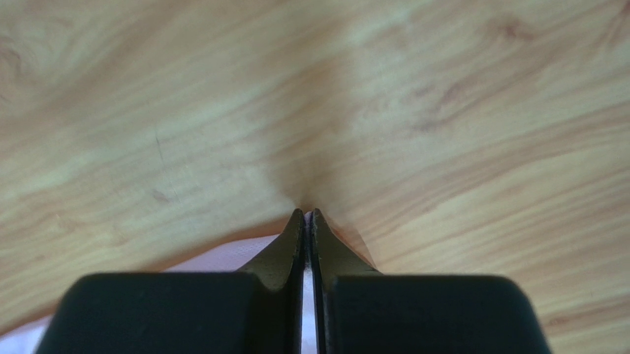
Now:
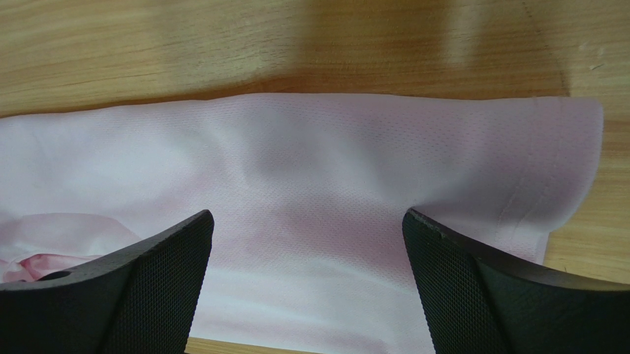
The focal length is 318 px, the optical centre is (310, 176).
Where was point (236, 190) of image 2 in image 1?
out of view
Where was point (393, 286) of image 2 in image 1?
out of view
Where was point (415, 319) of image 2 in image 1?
out of view
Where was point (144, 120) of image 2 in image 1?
out of view
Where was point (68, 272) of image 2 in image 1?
on the gripper
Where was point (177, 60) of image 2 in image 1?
out of view
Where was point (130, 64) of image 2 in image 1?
out of view
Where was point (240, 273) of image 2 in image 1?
out of view
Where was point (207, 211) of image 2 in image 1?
on the gripper
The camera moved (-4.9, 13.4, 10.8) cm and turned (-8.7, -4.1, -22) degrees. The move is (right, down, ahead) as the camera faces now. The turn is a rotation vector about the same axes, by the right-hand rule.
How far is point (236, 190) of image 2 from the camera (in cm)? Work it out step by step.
Match in image 1: out of view, so can't triangulate
Depth by eye ≈ 18.3 cm
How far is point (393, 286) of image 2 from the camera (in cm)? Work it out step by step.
Match in image 1: out of view, so can't triangulate
Depth by eye ≈ 19.5 cm
